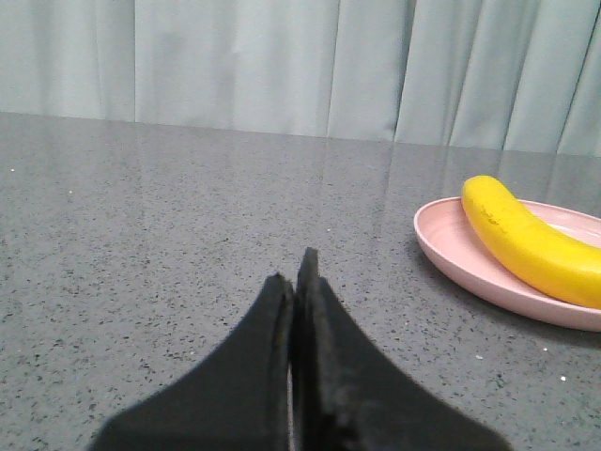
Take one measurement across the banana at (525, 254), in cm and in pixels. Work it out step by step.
Physical size ≈ 4.2 cm
Endpoints: (513, 273), (546, 224)
Size in the image = √((546 - 513)² + (273 - 224)²) = 59 px
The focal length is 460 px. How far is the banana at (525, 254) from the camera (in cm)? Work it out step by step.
Depth = focal length × physical size / size in the image = 460 × 4.2 / 59 = 32.7 cm
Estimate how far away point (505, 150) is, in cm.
78.7
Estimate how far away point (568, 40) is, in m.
0.72
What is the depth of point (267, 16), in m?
0.70
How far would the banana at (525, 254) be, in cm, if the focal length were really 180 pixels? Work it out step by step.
Depth = focal length × physical size / size in the image = 180 × 4.2 / 59 = 12.8 cm
